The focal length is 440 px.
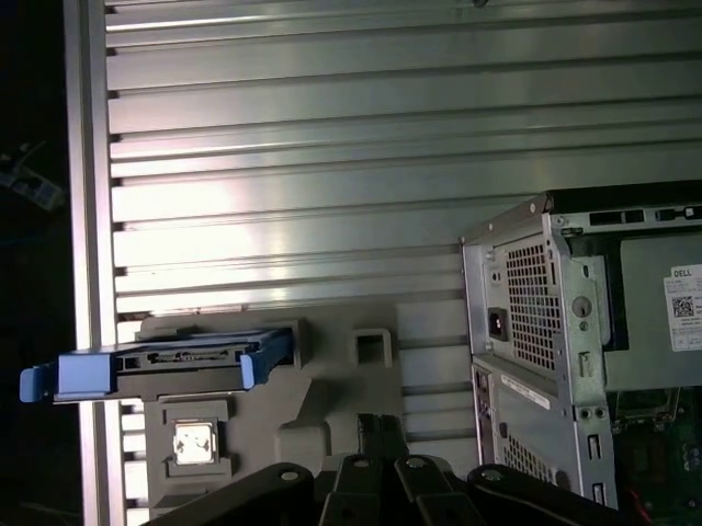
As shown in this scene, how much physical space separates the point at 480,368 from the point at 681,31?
0.355m

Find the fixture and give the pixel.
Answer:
(330, 406)

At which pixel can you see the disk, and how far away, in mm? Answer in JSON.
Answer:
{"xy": [165, 368], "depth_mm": 218}

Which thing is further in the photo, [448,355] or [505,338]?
[448,355]

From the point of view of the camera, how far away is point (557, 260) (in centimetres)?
20.4

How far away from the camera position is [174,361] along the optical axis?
0.219 meters

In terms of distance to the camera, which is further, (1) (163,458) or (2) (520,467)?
(1) (163,458)

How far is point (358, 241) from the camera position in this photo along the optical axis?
377mm

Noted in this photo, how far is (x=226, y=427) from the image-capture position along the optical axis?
360 millimetres

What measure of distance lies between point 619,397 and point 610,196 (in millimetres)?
211

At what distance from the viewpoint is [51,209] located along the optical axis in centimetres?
118.3

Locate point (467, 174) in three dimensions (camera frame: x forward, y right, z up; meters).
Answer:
(0.380, 0.102, 0.082)

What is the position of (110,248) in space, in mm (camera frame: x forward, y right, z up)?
(375, -210, 18)

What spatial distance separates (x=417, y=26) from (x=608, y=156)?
205mm

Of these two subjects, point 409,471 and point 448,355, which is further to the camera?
point 448,355

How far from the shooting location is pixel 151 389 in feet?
0.712

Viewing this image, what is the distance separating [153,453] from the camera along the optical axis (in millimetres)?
358

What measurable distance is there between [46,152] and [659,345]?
4.746ft

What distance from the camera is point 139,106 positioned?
1.253ft
